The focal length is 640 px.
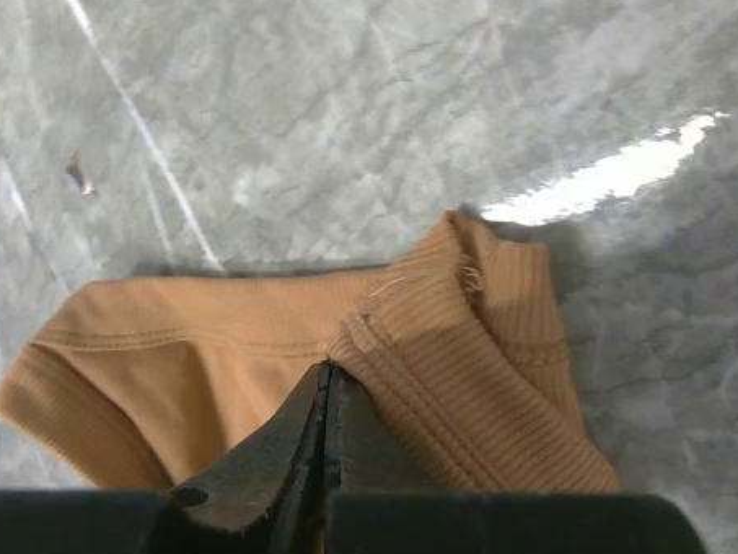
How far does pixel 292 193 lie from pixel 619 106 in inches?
3.25

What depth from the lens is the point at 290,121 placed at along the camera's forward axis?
0.158 meters

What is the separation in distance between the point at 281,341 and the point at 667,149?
111mm

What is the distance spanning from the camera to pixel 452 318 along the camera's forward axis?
0.430 feet

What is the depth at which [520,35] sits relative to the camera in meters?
0.117

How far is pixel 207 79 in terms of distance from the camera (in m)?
0.172

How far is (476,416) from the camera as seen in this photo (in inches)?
5.03

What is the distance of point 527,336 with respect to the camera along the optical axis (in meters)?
0.128

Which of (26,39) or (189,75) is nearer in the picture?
(189,75)

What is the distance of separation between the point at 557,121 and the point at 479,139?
1.6 cm

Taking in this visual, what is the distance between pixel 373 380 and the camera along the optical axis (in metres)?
0.133

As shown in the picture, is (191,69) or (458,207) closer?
(458,207)

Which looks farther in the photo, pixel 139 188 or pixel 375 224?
pixel 139 188

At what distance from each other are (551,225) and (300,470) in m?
0.068

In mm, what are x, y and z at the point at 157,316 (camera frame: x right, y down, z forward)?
(-68, 13, 204)

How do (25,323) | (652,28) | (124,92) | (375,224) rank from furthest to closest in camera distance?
(25,323) > (124,92) > (375,224) > (652,28)

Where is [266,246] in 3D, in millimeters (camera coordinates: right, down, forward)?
(-28, -8, 176)

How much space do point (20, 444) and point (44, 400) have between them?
176mm

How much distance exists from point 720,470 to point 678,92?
0.067 meters

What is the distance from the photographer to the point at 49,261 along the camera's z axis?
26.4cm

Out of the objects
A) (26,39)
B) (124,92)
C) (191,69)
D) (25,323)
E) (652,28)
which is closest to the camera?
(652,28)

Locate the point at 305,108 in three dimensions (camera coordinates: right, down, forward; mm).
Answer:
(-15, -40, 153)

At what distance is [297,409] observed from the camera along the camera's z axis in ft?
0.364
